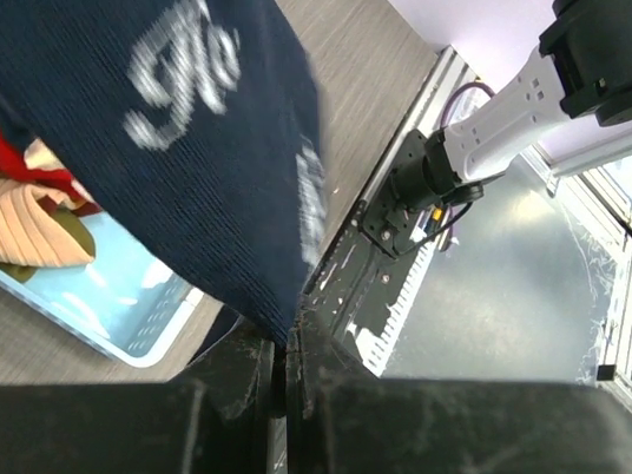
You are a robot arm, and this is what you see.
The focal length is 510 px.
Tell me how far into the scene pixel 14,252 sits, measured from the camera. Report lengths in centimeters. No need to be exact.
38

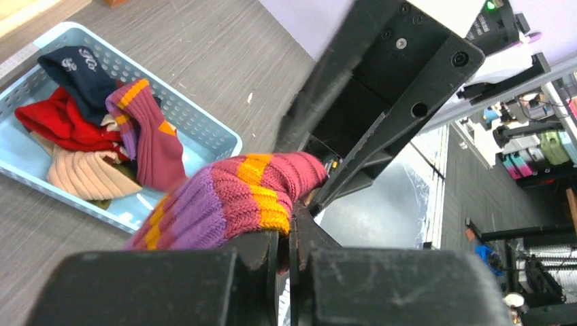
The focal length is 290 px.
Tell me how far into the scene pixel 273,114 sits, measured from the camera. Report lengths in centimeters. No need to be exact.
69

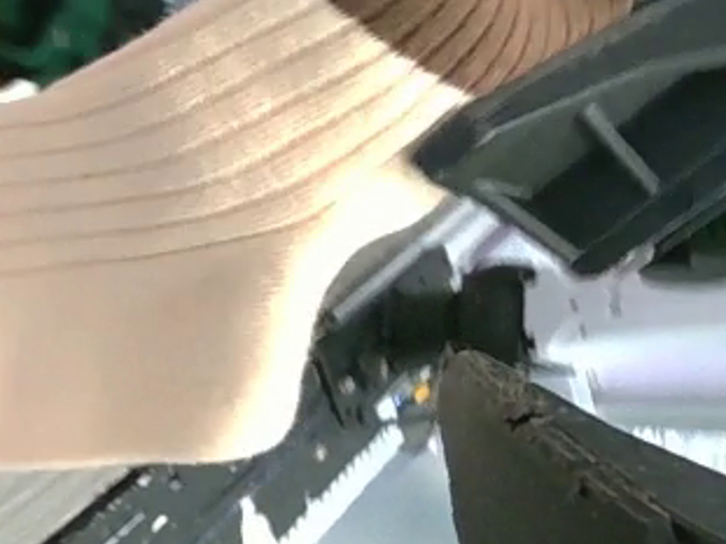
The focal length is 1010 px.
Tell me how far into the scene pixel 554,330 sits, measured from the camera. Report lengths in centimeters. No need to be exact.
70

